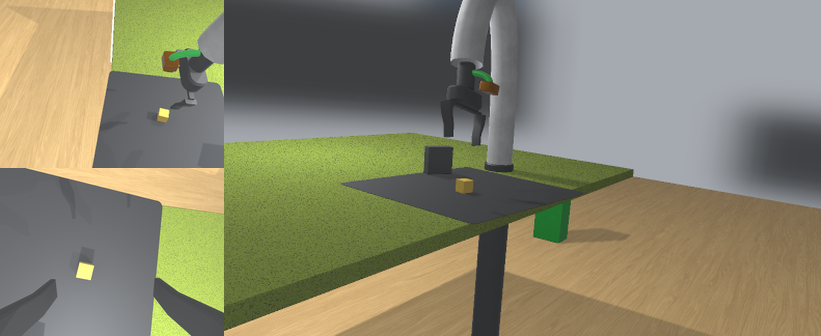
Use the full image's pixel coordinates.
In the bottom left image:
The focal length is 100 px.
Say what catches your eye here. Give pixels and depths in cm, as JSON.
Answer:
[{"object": "cube", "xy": [85, 270], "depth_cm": 19.8}]

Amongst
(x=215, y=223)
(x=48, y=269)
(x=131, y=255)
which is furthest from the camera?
(x=215, y=223)

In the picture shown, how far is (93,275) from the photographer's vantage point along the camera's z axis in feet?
0.761

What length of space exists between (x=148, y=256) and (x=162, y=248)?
4.8 centimetres

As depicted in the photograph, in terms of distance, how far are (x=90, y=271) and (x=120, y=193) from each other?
0.645 feet

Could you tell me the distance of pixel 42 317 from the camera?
0.200 metres

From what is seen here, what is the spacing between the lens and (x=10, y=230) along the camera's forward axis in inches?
7.17

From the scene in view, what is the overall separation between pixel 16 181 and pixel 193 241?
451mm

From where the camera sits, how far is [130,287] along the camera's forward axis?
10.25 inches

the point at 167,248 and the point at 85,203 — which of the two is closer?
the point at 85,203

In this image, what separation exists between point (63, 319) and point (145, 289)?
20.4 cm

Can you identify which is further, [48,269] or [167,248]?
[167,248]

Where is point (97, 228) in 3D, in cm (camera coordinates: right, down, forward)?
(-3.3, -5.5, 23.4)

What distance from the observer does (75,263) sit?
0.721ft

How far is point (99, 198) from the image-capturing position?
9.22 inches

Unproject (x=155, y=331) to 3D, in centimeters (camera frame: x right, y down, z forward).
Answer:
(11.4, 21.0, 28.5)

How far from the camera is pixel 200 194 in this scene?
1234 millimetres

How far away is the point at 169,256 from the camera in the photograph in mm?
296
